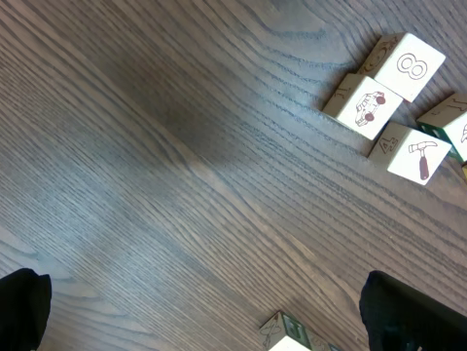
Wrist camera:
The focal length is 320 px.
1. Suppose the numbered cube near (404, 61) and a cup placed at the exact middle of the image trade positions. Which way does the cup travel, right or left?
right
2. Suppose someone pokes the numbered cube near (404, 61) so it slides right in the picture; does it go away from the centre or toward the centre of the frame?
away from the centre
